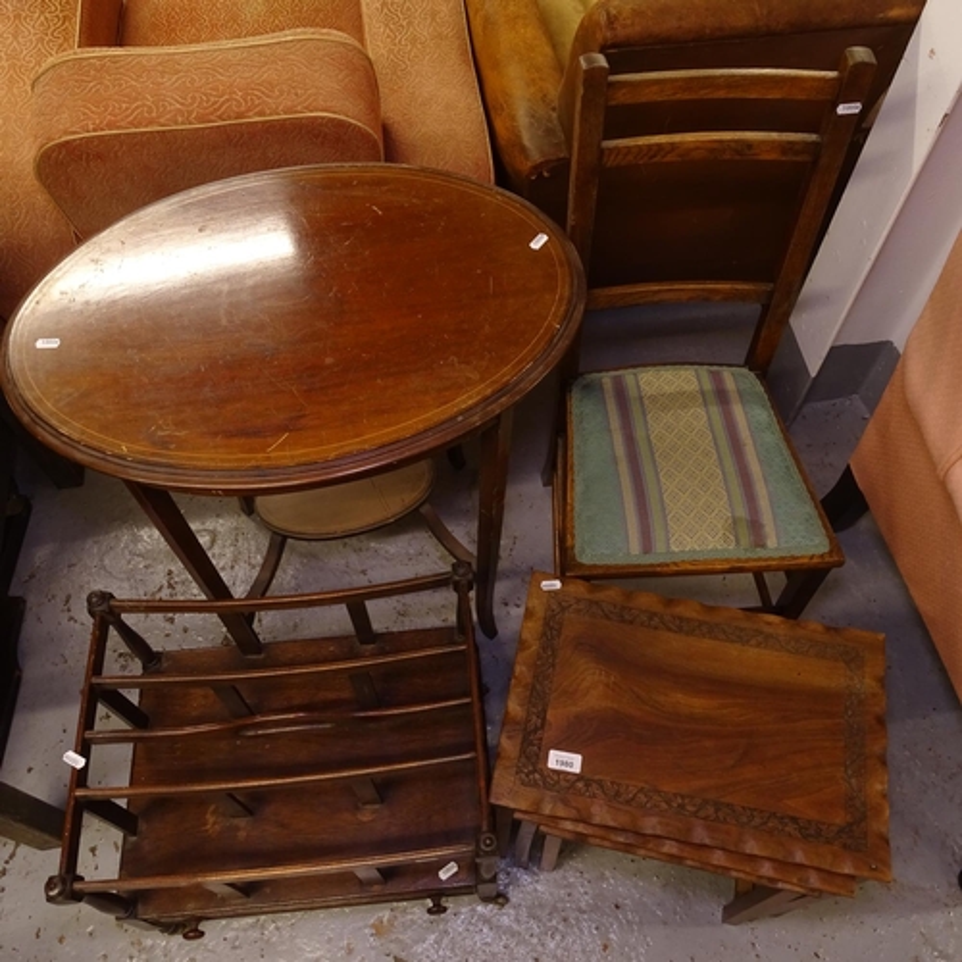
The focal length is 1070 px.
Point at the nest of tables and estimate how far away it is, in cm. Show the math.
Location: (699, 743)
Edge pixels: (510, 689), (887, 805)
Size in pixels = sqrt((887 - 510)^2 + (805 - 689)^2) = 394 px
Real size ≈ 48.6 cm
Depth = focal length * real size / size in pixels = 1070 * 48.6 / 394 = 132.0 cm
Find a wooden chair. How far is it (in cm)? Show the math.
Location: (701, 418)
Edge pixels: (682, 572), (720, 68)
Size in pixels = sqrt((720 - 682)^2 + (572 - 68)^2) = 505 px
Real size ≈ 72.1 cm
Depth = focal length * real size / size in pixels = 1070 * 72.1 / 505 = 152.8 cm
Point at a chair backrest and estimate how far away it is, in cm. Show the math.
Location: (712, 176)
Edge pixels: (570, 191), (843, 160)
Size in pixels = sqrt((843 - 570)^2 + (191 - 160)^2) = 275 px
Real size ≈ 39.8 cm
Depth = focal length * real size / size in pixels = 1070 * 39.8 / 275 = 154.9 cm
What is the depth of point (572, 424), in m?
1.609
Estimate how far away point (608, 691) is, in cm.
134.7
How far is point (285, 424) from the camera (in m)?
1.275
